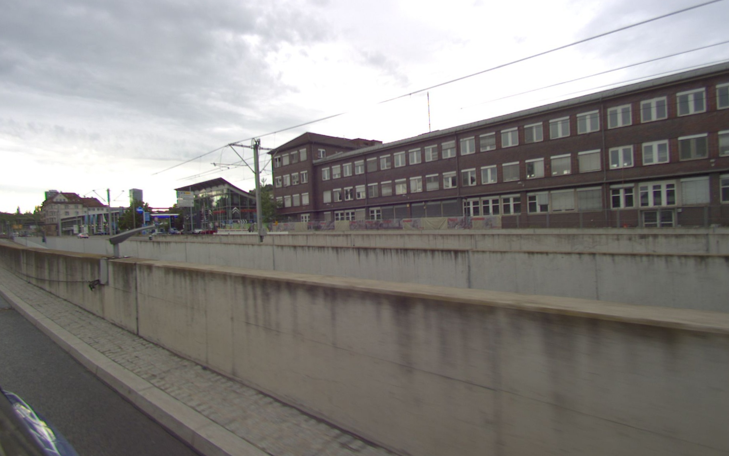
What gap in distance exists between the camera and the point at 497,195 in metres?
47.0

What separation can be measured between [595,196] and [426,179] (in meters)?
20.3

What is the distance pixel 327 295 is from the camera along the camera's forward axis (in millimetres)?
16498

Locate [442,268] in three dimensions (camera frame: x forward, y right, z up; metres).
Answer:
(12.87, 2.51, -1.27)

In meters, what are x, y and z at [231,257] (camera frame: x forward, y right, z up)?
(21.92, -7.42, -1.60)

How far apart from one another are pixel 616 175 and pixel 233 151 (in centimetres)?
3521

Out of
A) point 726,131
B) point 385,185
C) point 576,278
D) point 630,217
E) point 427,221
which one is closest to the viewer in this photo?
point 576,278

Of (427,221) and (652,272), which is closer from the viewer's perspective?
(652,272)

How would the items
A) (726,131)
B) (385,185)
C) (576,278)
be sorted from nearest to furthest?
(576,278) < (726,131) < (385,185)

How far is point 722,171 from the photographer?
1323 inches

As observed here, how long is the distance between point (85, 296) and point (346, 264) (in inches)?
388

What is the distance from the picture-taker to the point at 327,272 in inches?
652

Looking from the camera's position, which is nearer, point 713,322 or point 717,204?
point 713,322

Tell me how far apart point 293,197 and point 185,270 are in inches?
1853

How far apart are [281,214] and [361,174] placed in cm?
2106

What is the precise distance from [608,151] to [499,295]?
115 ft

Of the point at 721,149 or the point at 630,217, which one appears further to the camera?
the point at 630,217

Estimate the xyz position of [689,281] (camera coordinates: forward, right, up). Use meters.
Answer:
(8.83, 7.09, -1.13)

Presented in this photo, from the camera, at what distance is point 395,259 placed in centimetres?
1411

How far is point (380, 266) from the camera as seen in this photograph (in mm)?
14607

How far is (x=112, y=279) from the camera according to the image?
582 centimetres

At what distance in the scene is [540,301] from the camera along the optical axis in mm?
10895

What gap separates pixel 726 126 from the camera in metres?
33.4
